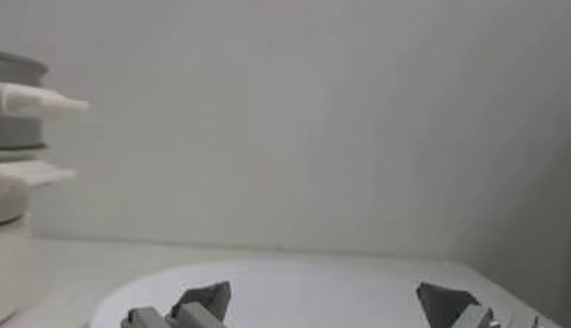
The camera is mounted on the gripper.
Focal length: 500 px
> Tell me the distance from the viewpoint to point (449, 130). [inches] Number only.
29.2
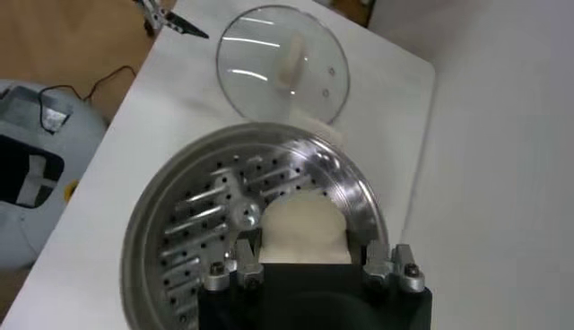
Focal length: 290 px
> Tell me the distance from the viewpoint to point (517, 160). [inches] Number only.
16.9
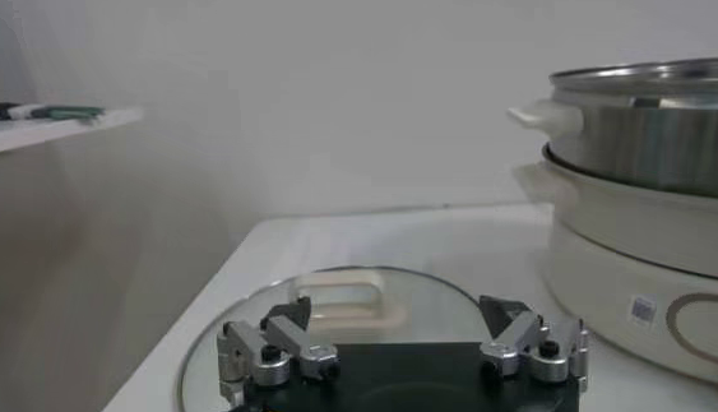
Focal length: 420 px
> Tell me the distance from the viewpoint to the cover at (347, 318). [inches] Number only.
14.6
